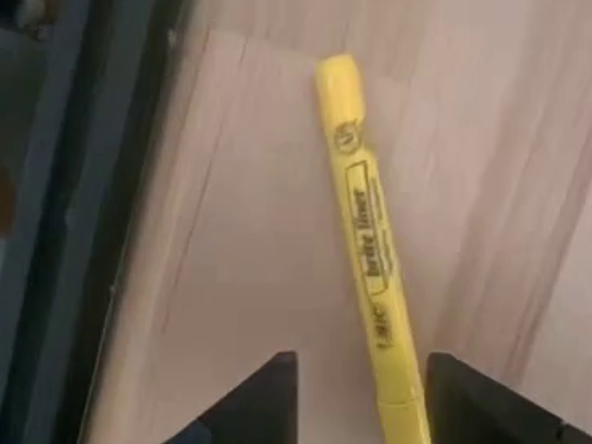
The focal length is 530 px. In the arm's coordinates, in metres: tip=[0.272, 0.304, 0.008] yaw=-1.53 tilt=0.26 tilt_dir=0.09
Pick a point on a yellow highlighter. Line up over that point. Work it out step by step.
Yellow highlighter: pixel (378, 305)
Spot straight below the gripper: (362, 370)
Gap right in the picture ~ 0.003 m
Gap up in the picture ~ 0.014 m
Picture right, in the arm's axes = (cos(yaw), sin(yaw)) = (cos(-1.53), sin(-1.53)) = (0.041, -0.999)
Picture up, in the arm's axes = (-sin(yaw), cos(yaw)) = (0.999, 0.041)
Move = gap right * picture right + gap up * picture up = 0.003 * (0.041, -0.999) + 0.014 * (0.999, 0.041) = (0.014, -0.002) m
New position = tip + move = (0.272, 0.304) + (0.014, -0.002) = (0.286, 0.302) m
Distance to move = sqrt(0.014**2 + (-0.002)**2) = 0.014 m
Lined up already (within 0.02 m)? 0.014 < 0.02, so yes
